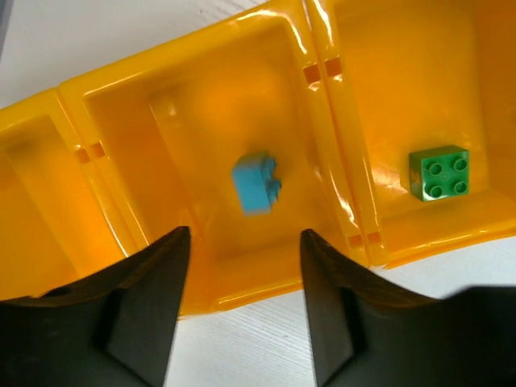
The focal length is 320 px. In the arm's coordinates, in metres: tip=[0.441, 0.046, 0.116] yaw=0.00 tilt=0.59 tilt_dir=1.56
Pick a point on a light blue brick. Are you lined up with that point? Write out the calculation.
Light blue brick: at (256, 184)
Where the gripper would land: (245, 202)
Gap right in the image ≈ 0.006 m
Gap up in the image ≈ 0.012 m
Image right, in the arm's axes = (cos(yaw), sin(yaw)) = (cos(0.00), sin(0.00)) = (1.000, 0.000)
Image up, in the arm's axes = (-sin(yaw), cos(yaw)) = (0.000, 1.000)
Move = gap right × image right + gap up × image up = 0.006 × (1.000, 0.000) + 0.012 × (0.000, 1.000) = (0.006, 0.012) m
Target = tip + move = (0.441, 0.046) + (0.006, 0.012) = (0.447, 0.058) m
Distance to move = √(0.006² + 0.012²) = 0.013 m
Lined up (within 0.02 m)? 0.013 < 0.02, so yes
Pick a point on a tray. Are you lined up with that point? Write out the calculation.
Tray: at (322, 72)
Where the gripper would land: (245, 202)
Gap right in the image ≈ 0.035 m
Gap up in the image ≈ 0.073 m
Image right, in the arm's axes = (cos(yaw), sin(yaw)) = (cos(0.00), sin(0.00)) = (1.000, 0.000)
Image up, in the arm's axes = (-sin(yaw), cos(yaw)) = (0.000, 1.000)
Move = gap right × image right + gap up × image up = 0.035 × (1.000, 0.000) + 0.073 × (0.000, 1.000) = (0.035, 0.073) m
Target = tip + move = (0.441, 0.046) + (0.035, 0.073) = (0.476, 0.119) m
Distance to move = √(0.035² + 0.073²) = 0.081 m
Lined up (within 0.02 m)? 0.081 ≥ 0.02, so no
